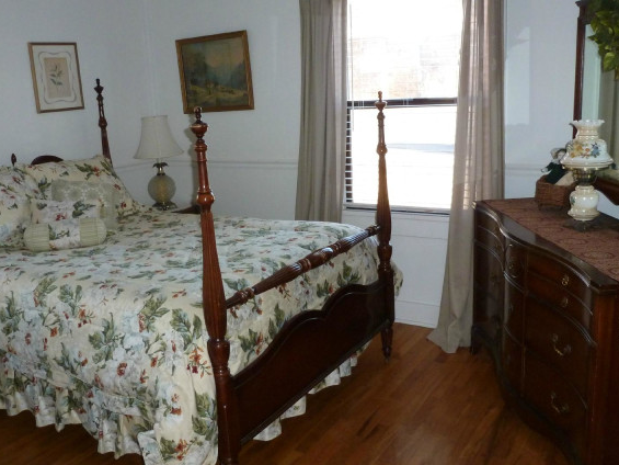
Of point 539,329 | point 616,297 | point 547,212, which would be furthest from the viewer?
point 547,212

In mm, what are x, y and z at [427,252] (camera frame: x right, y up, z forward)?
(763, -130, 3930)

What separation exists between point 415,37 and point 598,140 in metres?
1.51

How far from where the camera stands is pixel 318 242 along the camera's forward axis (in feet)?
9.77

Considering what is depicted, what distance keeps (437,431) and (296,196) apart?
197 centimetres

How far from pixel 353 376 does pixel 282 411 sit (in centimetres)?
86

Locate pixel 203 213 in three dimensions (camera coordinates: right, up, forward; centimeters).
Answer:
(-37, 7, 207)

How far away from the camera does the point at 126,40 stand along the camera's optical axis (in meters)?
4.58

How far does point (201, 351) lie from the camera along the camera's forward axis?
2168mm

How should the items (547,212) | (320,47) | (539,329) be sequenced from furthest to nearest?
(320,47) > (547,212) > (539,329)

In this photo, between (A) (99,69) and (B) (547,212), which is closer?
(B) (547,212)

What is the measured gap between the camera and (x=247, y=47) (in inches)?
168

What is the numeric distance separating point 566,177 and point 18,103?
3.27 metres

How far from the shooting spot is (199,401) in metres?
2.15

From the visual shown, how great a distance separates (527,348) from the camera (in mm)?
2560

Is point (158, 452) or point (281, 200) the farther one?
point (281, 200)

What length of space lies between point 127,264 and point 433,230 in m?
1.98

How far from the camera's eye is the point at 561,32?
3280 millimetres

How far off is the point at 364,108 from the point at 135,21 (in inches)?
79.3

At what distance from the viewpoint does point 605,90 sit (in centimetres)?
281

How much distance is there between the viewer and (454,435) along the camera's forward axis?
2.72 metres

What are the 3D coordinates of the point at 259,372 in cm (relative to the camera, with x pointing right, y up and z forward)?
(-20, -55, 236)

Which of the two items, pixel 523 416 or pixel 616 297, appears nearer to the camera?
pixel 616 297
